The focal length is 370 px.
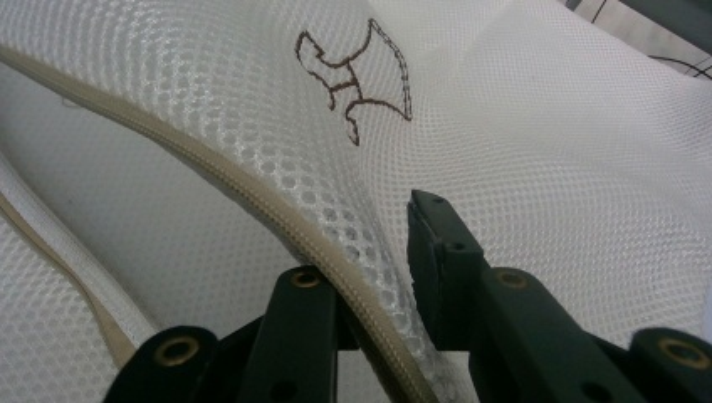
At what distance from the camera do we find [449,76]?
27.3 centimetres

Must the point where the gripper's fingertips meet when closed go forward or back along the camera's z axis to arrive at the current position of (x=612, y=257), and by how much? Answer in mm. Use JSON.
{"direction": "forward", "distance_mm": 100}

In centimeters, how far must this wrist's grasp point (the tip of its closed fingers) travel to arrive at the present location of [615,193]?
19.8

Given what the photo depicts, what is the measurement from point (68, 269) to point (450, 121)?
0.740 ft

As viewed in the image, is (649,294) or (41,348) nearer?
(41,348)

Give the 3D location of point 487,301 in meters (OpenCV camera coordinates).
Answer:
(0.025, 0.019, 0.069)

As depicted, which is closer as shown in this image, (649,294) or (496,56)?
(649,294)

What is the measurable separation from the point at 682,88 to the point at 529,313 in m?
0.341

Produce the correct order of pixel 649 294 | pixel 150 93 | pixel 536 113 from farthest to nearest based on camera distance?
pixel 536 113
pixel 649 294
pixel 150 93

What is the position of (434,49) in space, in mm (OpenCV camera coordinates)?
(60, -116, 278)

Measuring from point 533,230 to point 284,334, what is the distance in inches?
7.52

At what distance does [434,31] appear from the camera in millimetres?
283

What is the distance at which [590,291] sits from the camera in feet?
0.656

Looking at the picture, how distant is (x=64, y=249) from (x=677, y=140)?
1.252ft

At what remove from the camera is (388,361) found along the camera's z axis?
0.258 feet

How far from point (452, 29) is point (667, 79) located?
0.179m

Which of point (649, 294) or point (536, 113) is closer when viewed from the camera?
point (649, 294)

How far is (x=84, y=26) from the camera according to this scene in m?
0.101

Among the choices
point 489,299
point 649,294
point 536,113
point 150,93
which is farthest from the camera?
point 536,113

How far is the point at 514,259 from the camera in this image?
0.660ft

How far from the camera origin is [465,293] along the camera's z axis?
7.8cm

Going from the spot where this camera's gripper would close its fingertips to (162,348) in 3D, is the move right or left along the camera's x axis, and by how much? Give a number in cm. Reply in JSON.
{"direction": "left", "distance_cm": 4.0}

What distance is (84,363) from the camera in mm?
103

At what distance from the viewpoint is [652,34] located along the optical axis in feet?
5.172

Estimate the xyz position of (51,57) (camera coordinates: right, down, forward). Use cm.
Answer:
(-8.2, -3.8, 9.7)

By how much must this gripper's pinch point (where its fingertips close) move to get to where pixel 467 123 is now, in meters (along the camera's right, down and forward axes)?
(0.070, -0.061, 0.143)

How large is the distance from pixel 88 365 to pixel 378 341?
0.281ft
